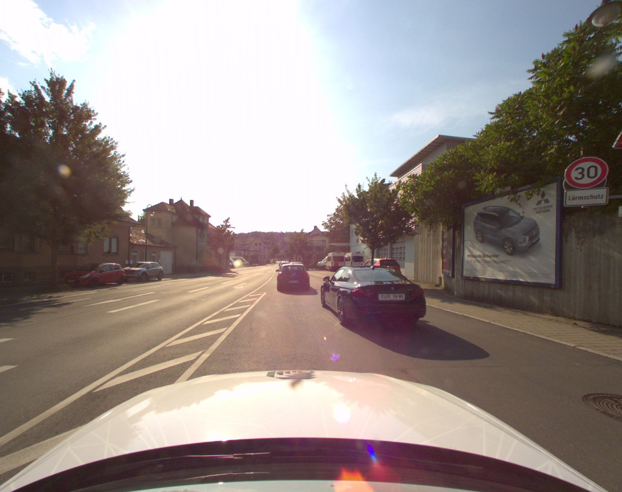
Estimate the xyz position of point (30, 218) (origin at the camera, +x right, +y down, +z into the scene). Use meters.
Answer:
(-14.01, -1.35, 13.65)

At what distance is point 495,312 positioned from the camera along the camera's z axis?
845cm

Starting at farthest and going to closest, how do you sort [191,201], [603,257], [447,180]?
[191,201], [447,180], [603,257]

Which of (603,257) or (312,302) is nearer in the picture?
(603,257)

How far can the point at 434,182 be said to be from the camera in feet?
36.9

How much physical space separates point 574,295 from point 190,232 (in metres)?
39.5

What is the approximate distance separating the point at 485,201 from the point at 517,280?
287 centimetres

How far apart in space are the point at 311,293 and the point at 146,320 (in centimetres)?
790

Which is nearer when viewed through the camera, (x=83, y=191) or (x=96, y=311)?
(x=96, y=311)

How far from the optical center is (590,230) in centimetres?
717

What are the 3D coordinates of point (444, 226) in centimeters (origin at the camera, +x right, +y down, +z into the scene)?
(527, -74, 1234)

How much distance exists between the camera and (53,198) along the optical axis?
42.8 feet

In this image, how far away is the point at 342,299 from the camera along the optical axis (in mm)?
7166

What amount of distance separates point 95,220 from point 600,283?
2200 centimetres

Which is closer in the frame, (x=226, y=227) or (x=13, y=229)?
(x=13, y=229)

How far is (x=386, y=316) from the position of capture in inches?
233

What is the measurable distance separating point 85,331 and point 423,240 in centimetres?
2010

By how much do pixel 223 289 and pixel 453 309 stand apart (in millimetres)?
11754

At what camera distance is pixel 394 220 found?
58.8 ft

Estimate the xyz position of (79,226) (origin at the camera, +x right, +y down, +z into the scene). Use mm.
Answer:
(-13987, -1145, 16691)

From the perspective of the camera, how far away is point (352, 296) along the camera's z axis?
606 cm

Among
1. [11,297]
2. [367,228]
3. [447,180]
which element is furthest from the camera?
[367,228]

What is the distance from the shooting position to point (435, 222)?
1407cm
